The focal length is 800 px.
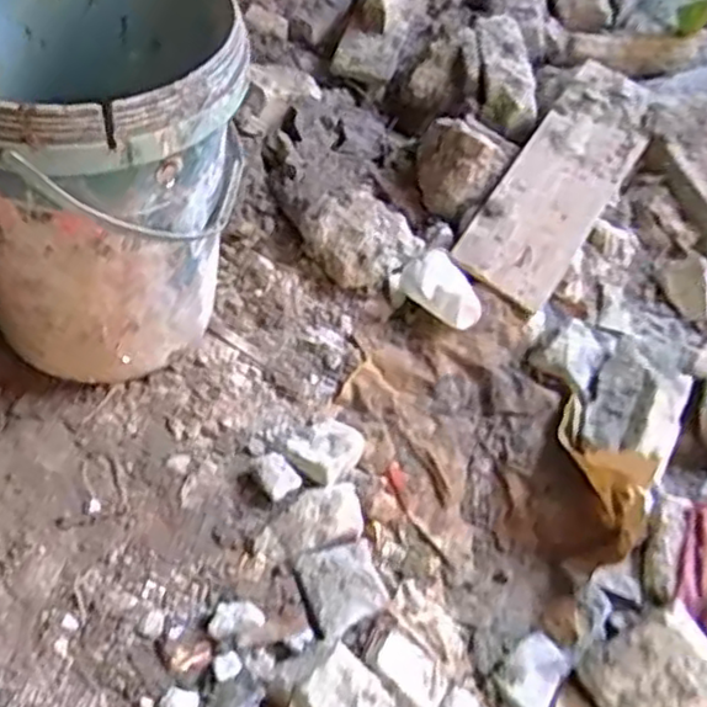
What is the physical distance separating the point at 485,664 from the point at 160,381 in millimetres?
459

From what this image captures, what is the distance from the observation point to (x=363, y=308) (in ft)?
3.355

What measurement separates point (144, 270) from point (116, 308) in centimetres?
5.5

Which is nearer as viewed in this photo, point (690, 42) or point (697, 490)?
point (697, 490)

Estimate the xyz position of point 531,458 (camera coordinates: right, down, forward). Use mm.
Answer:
(197, 118, 907)

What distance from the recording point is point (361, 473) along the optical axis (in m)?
0.859

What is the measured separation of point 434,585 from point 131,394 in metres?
0.393

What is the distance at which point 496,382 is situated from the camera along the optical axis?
3.100 ft

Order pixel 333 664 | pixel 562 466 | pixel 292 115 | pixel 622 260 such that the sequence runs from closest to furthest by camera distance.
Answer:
pixel 333 664
pixel 562 466
pixel 622 260
pixel 292 115

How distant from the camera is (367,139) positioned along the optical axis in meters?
1.186

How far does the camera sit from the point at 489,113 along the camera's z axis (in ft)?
3.713

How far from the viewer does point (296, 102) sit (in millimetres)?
1178

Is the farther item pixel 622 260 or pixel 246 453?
pixel 622 260

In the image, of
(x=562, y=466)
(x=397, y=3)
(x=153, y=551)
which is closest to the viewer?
(x=153, y=551)

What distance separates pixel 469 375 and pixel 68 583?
0.498m

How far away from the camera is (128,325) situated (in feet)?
2.697

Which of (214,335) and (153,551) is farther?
(214,335)

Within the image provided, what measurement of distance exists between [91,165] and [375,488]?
43.8 centimetres

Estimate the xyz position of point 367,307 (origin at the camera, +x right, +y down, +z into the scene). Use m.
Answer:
(0.017, -0.058, 1.027)

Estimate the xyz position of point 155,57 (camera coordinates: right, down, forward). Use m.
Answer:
(-0.209, -0.313, 0.844)

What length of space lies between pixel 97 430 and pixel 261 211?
395 mm

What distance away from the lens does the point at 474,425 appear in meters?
0.933

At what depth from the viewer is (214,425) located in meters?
0.883
